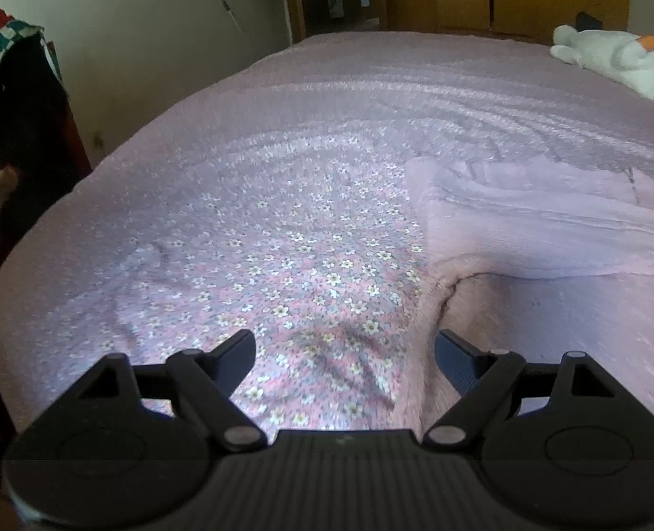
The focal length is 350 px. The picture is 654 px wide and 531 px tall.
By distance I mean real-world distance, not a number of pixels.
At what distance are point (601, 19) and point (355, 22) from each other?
223.8 cm

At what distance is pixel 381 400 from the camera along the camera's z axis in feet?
0.649

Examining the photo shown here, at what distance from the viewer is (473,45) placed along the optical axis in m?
0.988

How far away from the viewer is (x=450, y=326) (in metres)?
0.231

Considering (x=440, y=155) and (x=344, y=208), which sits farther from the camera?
(x=440, y=155)

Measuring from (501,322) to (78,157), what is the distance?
3.308ft

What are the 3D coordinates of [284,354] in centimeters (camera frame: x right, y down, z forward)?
(-2.9, 6.0, 23.3)

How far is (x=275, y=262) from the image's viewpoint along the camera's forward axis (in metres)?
0.301

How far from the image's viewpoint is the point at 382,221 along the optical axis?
1.060 ft

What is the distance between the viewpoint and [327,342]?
0.238m

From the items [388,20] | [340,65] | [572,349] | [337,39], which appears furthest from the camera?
[388,20]

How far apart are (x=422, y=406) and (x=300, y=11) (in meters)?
3.112

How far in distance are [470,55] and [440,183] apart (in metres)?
0.814

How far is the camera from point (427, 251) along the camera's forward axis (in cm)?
28.1

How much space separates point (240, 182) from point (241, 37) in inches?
98.13

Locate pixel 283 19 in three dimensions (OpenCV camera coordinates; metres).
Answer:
(-0.435, -2.267, 2.672)

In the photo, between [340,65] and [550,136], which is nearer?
[550,136]

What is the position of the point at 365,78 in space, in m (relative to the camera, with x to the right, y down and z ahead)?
(0.077, -0.394, 0.666)

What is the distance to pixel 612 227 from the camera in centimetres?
27.3

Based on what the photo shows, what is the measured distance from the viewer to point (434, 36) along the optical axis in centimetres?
114.5

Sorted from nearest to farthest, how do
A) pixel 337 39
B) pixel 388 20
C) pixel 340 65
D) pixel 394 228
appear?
pixel 394 228
pixel 340 65
pixel 337 39
pixel 388 20

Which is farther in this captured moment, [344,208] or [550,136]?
[550,136]

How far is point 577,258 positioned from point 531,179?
0.131 metres
